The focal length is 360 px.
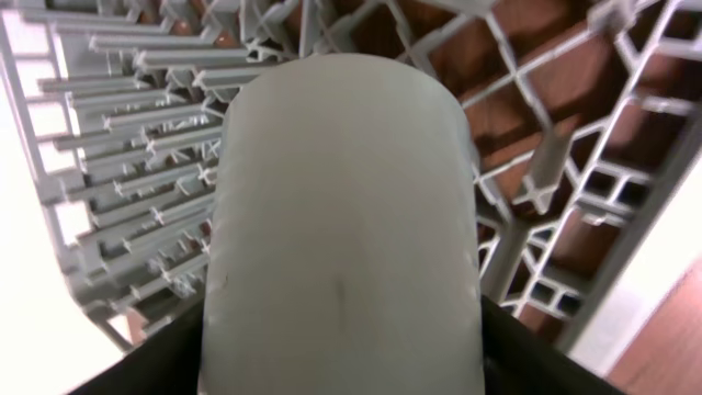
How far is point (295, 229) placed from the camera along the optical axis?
0.230 feet

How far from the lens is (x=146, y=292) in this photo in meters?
0.436

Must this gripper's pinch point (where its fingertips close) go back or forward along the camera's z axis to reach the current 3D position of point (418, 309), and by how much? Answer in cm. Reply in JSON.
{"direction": "back", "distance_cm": 2.6}

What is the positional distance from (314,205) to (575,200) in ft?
0.486

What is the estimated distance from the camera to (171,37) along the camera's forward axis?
0.921 feet

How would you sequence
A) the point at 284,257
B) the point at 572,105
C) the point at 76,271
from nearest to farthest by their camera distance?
the point at 284,257
the point at 572,105
the point at 76,271

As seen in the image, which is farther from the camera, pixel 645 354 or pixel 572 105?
pixel 645 354

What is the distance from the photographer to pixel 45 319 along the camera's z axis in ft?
1.757

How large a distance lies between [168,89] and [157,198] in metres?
0.140

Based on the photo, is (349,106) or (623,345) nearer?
(349,106)

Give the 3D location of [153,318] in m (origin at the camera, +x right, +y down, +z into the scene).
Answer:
(-0.233, 0.147, 0.423)

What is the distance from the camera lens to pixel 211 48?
9.86 inches

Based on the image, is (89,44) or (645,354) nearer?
(645,354)

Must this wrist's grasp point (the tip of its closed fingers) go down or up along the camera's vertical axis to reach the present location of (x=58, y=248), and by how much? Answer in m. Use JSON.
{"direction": "down", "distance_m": 0.025}

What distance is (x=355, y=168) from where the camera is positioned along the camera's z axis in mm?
73

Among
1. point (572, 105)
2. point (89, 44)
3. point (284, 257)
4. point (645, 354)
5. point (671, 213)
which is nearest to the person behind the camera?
point (284, 257)

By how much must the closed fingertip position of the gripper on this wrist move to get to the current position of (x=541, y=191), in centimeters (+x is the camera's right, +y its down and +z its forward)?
(7.3, -3.6, 3.9)

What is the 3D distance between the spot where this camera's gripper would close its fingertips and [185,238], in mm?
362

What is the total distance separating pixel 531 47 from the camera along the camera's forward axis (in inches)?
6.59

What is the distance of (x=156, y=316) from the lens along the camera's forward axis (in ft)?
1.398

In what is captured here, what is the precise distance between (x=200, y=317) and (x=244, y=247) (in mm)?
28

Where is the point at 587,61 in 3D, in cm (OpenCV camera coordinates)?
(10.8, -6.0, 15.9)

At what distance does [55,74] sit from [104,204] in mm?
153

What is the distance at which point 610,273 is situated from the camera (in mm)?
166

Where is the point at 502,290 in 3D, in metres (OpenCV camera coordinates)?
(0.085, 0.052, 0.193)

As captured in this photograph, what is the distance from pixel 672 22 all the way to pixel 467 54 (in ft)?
0.260

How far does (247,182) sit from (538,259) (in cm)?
16.9
